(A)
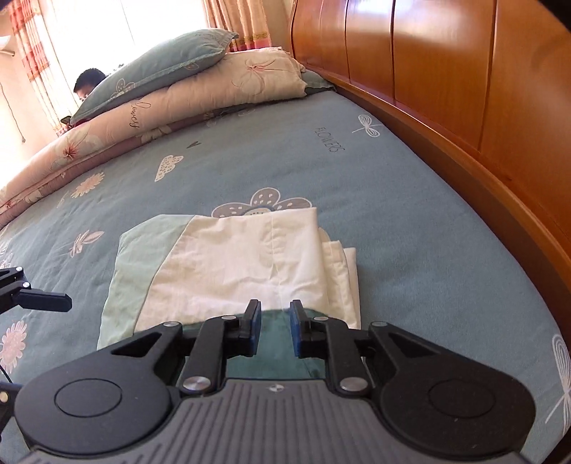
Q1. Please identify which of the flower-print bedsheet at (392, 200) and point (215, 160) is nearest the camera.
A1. The flower-print bedsheet at (392, 200)

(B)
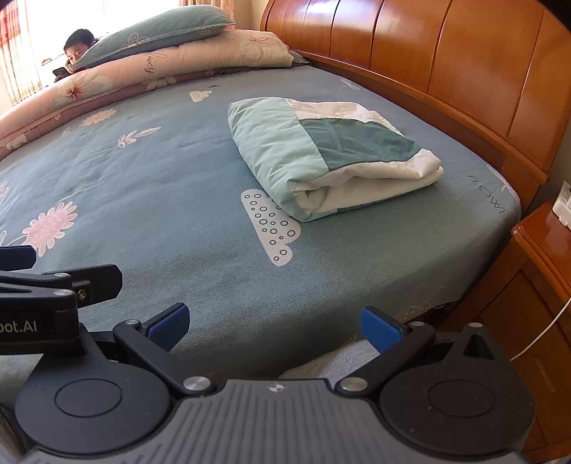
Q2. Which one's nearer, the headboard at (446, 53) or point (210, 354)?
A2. Point (210, 354)

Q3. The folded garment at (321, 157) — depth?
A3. 290 mm

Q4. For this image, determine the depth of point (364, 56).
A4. 688 mm

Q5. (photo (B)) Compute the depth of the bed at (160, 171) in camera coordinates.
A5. 412 mm

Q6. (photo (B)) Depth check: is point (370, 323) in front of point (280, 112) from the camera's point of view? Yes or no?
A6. Yes

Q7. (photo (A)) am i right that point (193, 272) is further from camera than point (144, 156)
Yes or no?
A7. No

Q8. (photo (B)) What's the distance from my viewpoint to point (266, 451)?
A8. 37 mm

